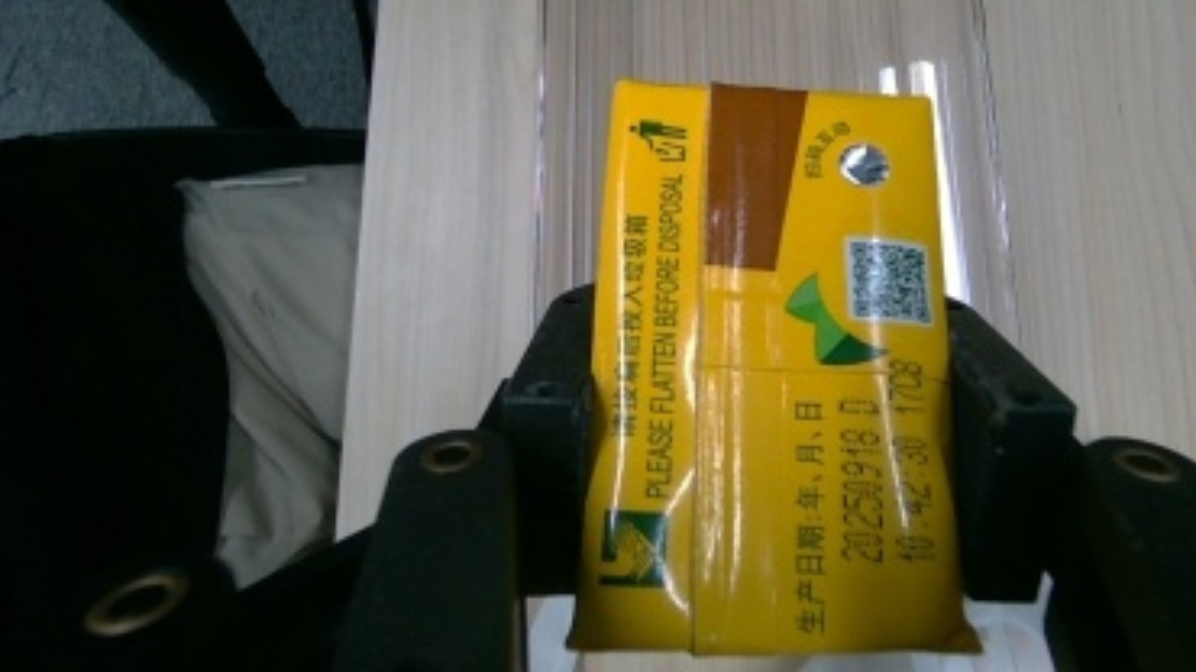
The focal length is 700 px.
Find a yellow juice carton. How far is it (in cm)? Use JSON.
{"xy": [767, 547], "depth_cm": 7.5}
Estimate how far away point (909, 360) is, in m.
0.08
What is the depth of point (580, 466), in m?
0.07
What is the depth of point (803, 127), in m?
0.09
